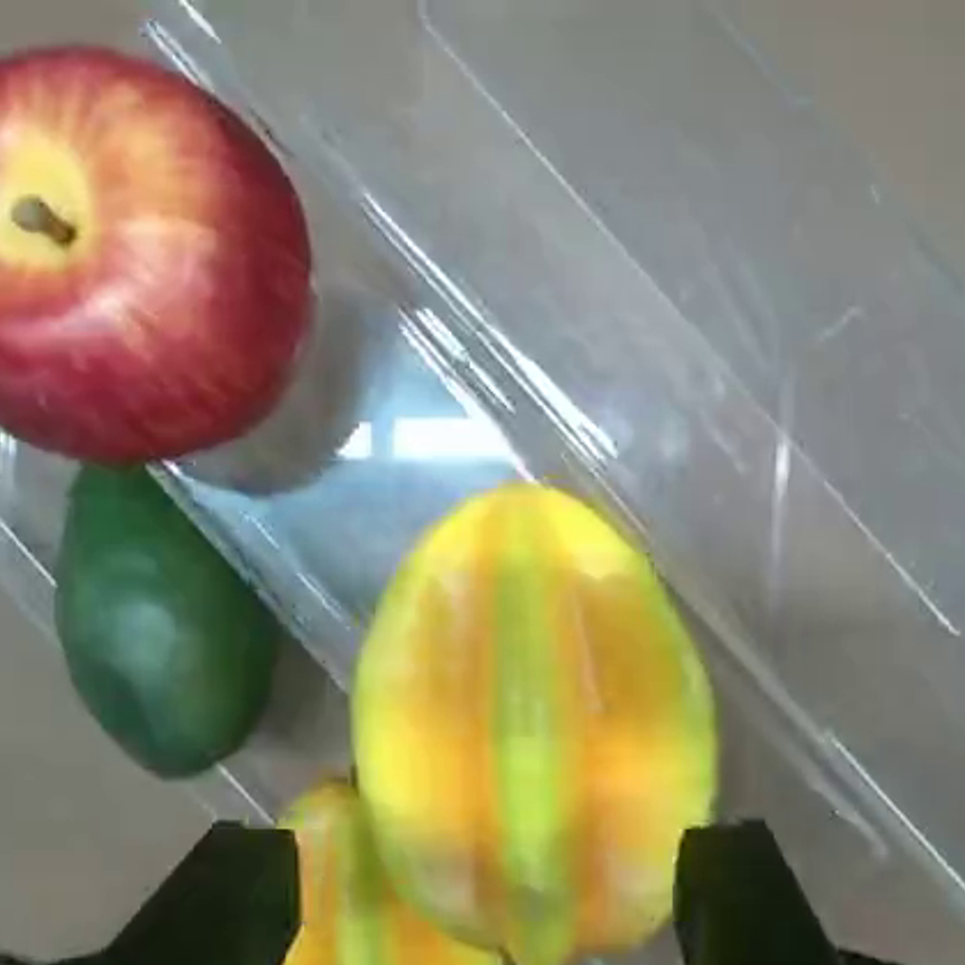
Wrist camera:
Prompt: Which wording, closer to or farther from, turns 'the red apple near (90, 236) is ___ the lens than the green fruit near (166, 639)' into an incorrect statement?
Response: farther from

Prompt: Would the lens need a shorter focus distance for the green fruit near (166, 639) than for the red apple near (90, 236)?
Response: no

